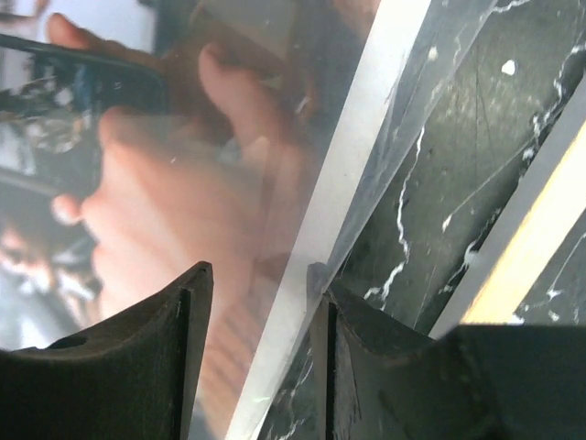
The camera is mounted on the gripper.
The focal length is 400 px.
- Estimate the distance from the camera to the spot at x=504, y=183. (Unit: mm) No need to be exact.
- approx. 157 millimeters
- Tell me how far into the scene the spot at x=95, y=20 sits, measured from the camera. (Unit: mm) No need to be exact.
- approx. 166 millimeters
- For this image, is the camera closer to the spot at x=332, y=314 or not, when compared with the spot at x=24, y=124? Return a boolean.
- true
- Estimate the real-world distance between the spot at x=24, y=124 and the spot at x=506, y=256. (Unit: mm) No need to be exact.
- approx. 222 millimeters
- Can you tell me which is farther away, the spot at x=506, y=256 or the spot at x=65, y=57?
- the spot at x=65, y=57
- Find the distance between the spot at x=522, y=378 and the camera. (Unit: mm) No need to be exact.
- approx. 32 millimeters
